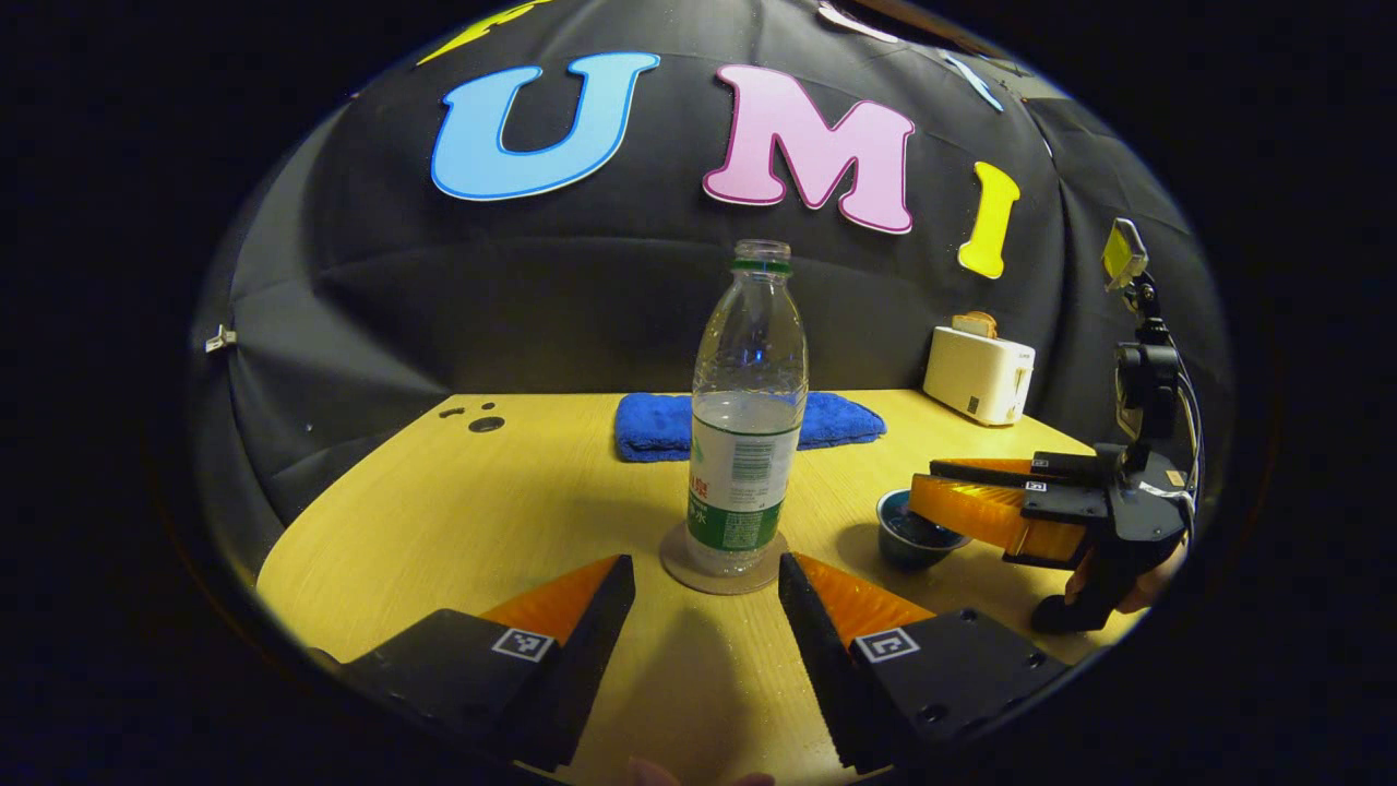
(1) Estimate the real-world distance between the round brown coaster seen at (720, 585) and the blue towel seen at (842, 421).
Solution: about 30.6 centimetres
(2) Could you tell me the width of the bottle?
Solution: about 5.5 centimetres
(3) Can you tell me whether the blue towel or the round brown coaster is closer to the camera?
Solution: the round brown coaster
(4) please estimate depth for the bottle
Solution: about 15.7 centimetres
